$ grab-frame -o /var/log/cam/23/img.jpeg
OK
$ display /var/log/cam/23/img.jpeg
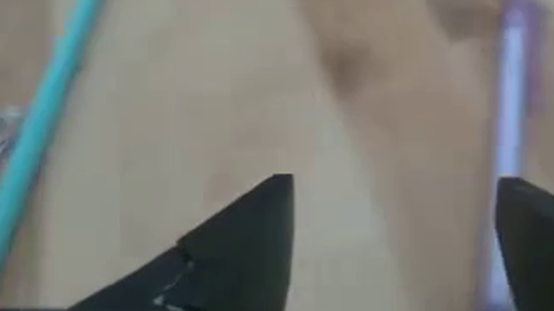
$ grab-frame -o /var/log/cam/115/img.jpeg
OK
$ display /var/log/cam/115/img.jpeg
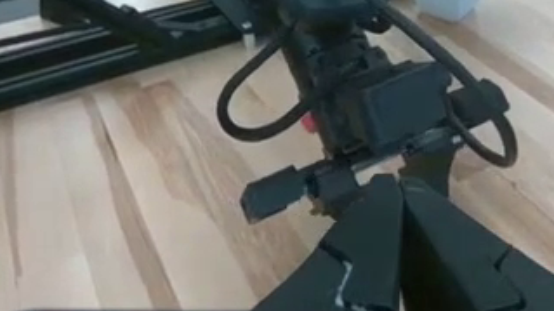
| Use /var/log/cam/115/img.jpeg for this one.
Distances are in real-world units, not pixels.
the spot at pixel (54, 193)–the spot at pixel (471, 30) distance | 44.5 centimeters |
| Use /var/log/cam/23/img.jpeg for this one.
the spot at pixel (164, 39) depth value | 20.2 centimeters |
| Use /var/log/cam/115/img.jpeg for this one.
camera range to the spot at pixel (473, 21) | 61.3 centimeters |
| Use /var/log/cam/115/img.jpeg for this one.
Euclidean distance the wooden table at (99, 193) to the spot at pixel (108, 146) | 5.7 centimeters |
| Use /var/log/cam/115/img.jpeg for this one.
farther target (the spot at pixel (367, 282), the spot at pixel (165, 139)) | the spot at pixel (165, 139) |
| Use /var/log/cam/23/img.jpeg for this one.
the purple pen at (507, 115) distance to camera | 15.9 centimeters |
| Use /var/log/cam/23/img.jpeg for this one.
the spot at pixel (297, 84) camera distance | 18.0 centimeters |
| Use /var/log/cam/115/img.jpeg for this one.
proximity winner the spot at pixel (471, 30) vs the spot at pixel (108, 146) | the spot at pixel (108, 146) |
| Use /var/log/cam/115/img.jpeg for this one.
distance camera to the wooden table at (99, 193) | 45.9 centimeters |
